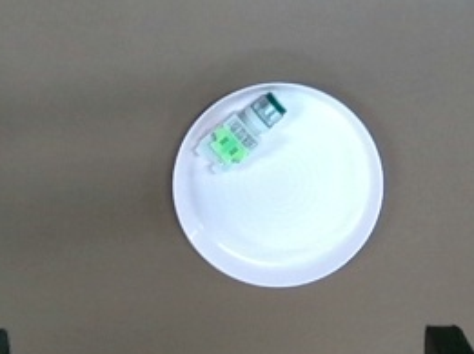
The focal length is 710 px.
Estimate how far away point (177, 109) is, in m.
0.628
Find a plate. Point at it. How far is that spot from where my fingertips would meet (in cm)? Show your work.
Where the fingertips would meet: pixel (217, 342), depth ≈ 16.4 cm
Plate: pixel (278, 220), depth ≈ 63.7 cm
Ahead = object depth − fingertip depth = 63.7 − 16.4 = 47.3 cm
Right of the fingertips ≈ 2.4 cm
Down from the fingertips ≈ 6.2 cm
Straight-line distance = √(ahead² + right² + down²) = √(47.3² + 2.4² + 6.2²) = 47.8 cm
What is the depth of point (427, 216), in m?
0.638
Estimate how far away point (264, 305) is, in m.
0.651
